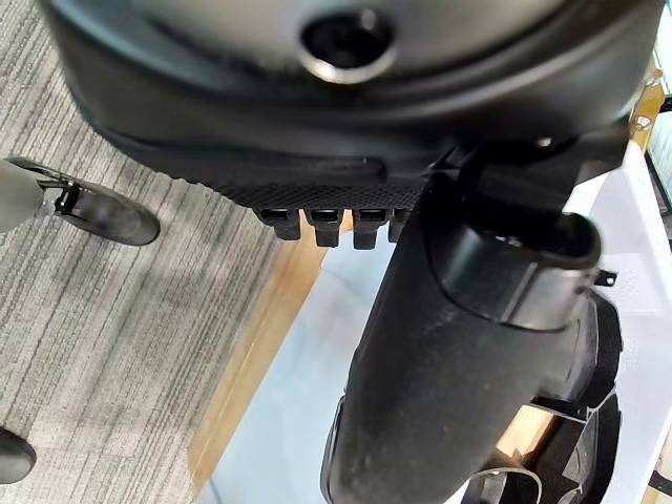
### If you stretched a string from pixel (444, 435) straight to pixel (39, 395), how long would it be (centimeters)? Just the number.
62.6

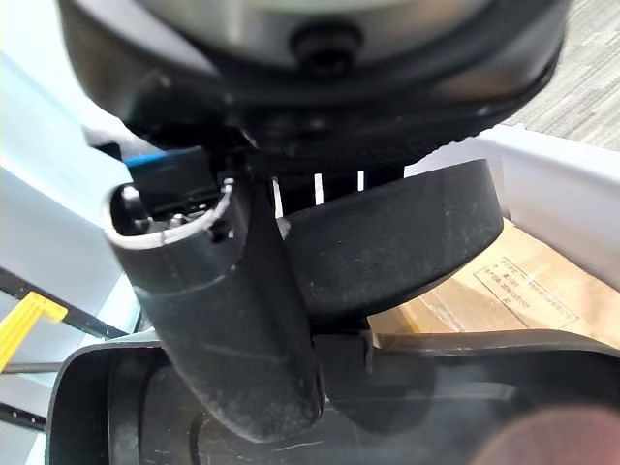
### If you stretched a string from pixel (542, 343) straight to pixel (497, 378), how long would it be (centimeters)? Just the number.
2.7

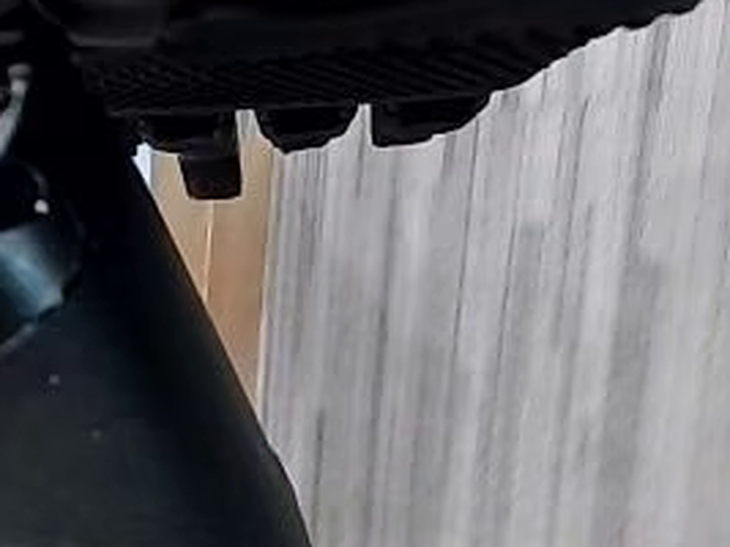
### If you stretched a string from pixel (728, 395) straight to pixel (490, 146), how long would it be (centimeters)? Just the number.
28.1

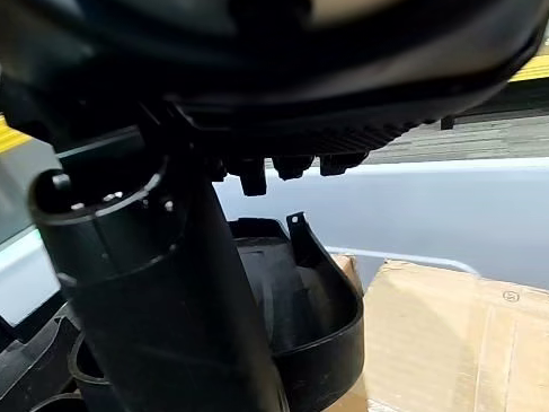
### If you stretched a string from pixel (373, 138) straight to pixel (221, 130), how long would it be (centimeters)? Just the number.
2.9

